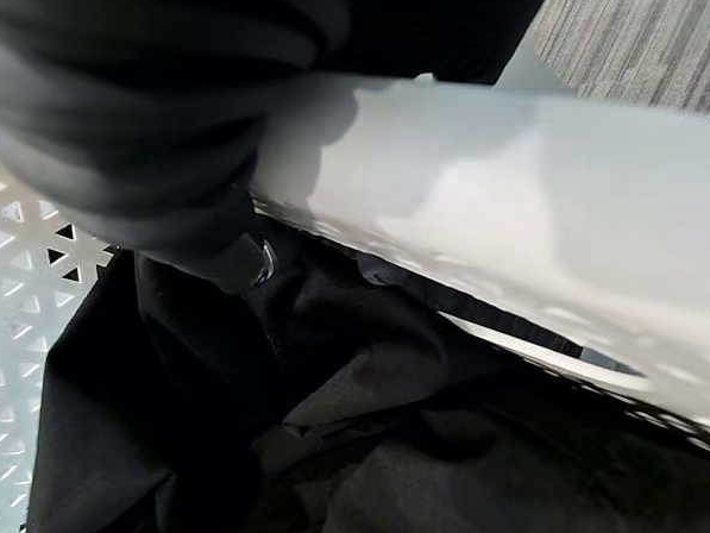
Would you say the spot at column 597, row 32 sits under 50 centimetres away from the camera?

no

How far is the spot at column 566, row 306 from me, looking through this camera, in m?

Roughly 0.062 metres.

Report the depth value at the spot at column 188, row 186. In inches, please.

Around 2.7 inches.

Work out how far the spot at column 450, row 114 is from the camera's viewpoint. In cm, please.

I'd estimate 6.3 centimetres.

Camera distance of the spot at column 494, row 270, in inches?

Roughly 2.6 inches.

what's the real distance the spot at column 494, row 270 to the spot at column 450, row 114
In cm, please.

About 2.7 centimetres, straight-line.

